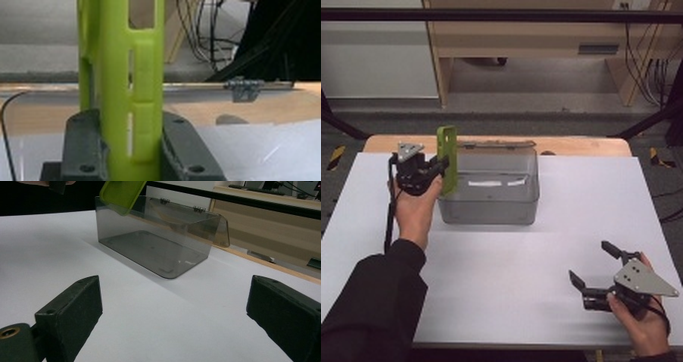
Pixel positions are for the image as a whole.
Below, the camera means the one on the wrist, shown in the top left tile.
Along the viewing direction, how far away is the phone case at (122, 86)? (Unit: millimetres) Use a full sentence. The estimated depth of the phone case at (122, 86) from the camera is 91 mm.
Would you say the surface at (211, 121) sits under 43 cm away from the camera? Yes
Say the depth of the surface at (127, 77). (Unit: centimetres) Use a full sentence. The estimated depth of the surface at (127, 77) from the camera is 9.1 cm.
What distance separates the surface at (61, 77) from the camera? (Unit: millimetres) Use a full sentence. The surface at (61, 77) lies at roughly 1476 mm from the camera.
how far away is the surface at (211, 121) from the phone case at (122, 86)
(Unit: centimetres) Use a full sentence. The distance separating the phone case at (122, 86) and the surface at (211, 121) is roughly 20.3 cm.
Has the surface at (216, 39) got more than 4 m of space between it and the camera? No
